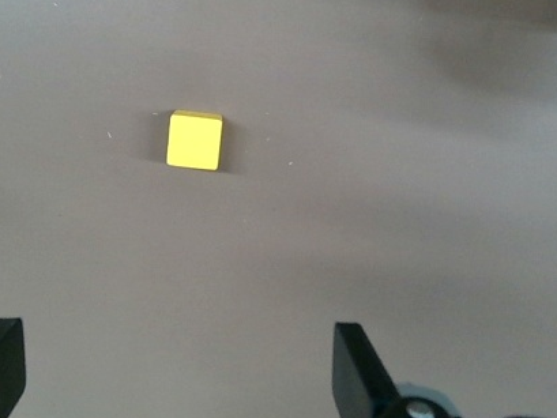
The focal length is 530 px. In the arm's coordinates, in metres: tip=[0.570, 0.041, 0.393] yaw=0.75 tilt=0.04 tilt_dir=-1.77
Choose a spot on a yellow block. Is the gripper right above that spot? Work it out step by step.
Yellow block: pixel (195, 131)
Spot straight below the gripper: (214, 156)
Gap right in the picture ≈ -0.019 m
Gap up in the picture ≈ 0.024 m
Picture right, in the arm's axes = (cos(yaw), sin(yaw)) = (cos(0.75), sin(0.75)) = (0.732, 0.682)
Picture up, in the arm's axes = (-sin(yaw), cos(yaw)) = (-0.682, 0.732)
Move = gap right × picture right + gap up × picture up = -0.019 × (0.732, 0.682) + 0.024 × (-0.682, 0.732) = (-0.030, 0.005) m
New position = tip + move = (0.570, 0.041) + (-0.030, 0.005) = (0.540, 0.046) m
Distance to move = √((-0.030)² + 0.005²) = 0.030 m
Lined up (within 0.02 m)? 0.030 ≥ 0.02, so no
